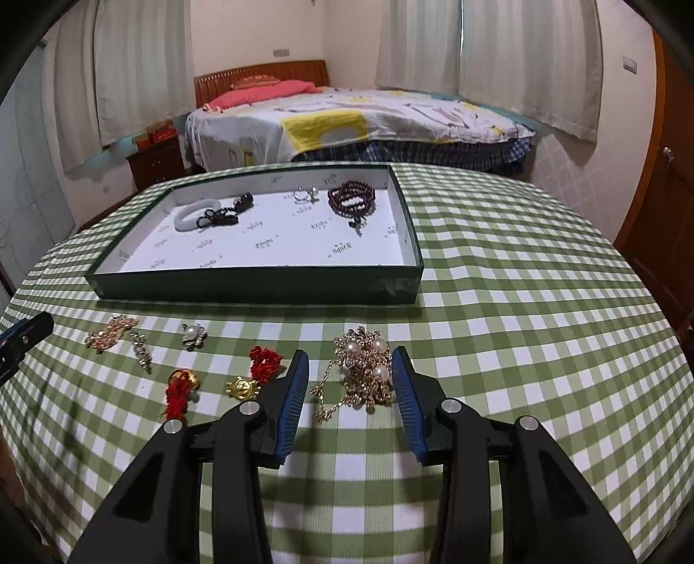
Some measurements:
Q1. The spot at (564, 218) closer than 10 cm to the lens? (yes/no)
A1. No.

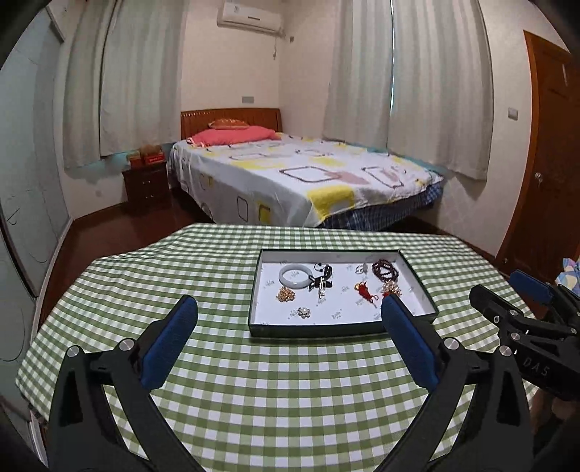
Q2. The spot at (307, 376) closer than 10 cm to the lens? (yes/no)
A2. No.

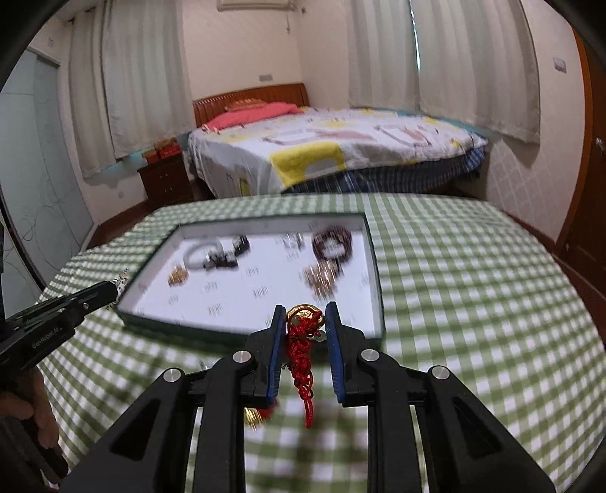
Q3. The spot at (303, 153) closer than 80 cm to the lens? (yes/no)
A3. Yes.

